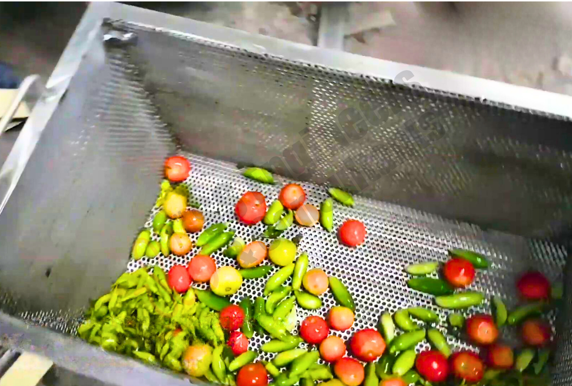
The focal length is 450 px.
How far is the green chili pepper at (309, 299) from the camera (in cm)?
90.3
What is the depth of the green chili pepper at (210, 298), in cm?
90.6
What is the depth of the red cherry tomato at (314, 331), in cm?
87.1
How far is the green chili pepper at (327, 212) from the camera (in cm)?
99.1
